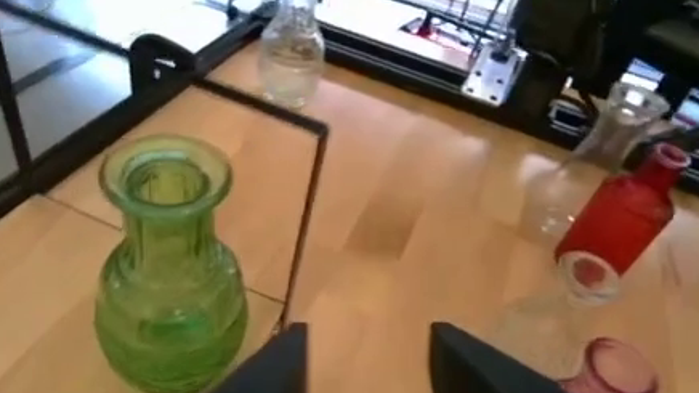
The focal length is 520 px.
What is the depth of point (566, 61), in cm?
56.4
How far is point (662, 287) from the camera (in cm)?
48.5
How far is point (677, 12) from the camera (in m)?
0.821
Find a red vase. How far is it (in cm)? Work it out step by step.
Location: (626, 215)
Opposite edges: (598, 187), (658, 233)
Size in the image = sqrt((658 - 598)^2 + (233 - 187)^2) = 76 px
Physical size ≈ 5.9 cm
Distance from the camera = focal length * physical size / size in the image = 520 * 5.9 / 76 = 40.4 cm
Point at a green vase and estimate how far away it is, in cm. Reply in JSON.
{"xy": [170, 320], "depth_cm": 23.9}
